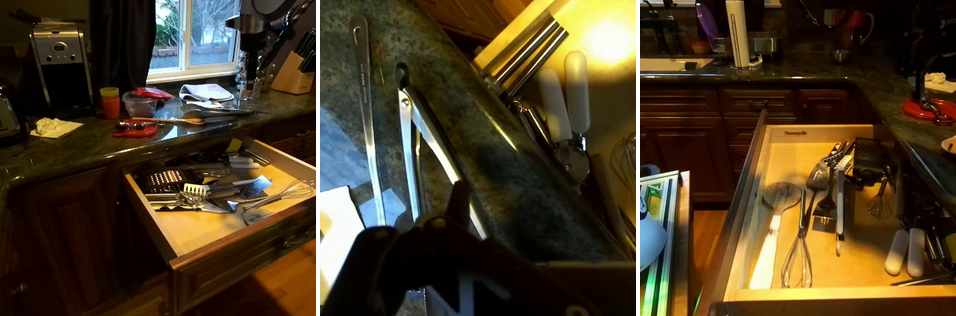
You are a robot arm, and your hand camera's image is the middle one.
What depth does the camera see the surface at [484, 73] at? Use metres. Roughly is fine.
about 0.43 m
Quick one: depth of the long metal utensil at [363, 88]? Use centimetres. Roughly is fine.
about 37 cm
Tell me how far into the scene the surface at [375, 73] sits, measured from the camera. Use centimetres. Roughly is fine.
about 36 cm
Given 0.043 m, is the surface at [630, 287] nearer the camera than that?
no
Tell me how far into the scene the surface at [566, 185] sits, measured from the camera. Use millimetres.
about 335 mm
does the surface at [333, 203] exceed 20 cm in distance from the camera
yes
